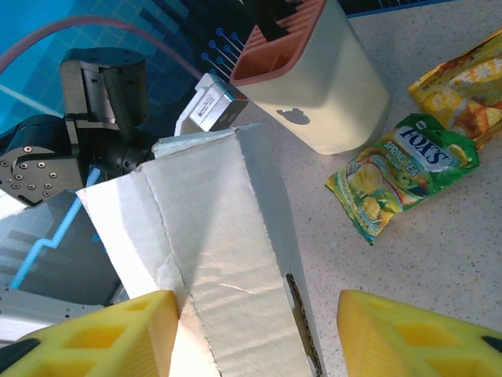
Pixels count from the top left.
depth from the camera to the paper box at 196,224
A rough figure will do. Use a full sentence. In camera coordinates, the paper box has a depth of 0.09 meters.
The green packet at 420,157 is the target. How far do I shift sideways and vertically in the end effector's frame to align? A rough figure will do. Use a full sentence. In the end effector's frame, pointing the fingers straight at the green packet at 420,157 calls for a shift of 0.20 meters right and 0.05 meters down.
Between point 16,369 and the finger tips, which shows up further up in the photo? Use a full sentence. In the photo, the finger tips appear further up.
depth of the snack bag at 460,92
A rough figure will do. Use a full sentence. In camera coordinates, the snack bag at 460,92 has a depth of 0.36 meters.
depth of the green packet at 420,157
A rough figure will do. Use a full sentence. In camera coordinates, the green packet has a depth of 0.37 meters.
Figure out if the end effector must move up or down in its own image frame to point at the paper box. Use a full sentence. Pointing the TCP at the paper box means moving it in the image up.
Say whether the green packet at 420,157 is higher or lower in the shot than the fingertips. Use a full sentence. In the shot, the green packet at 420,157 appears higher than the fingertips.
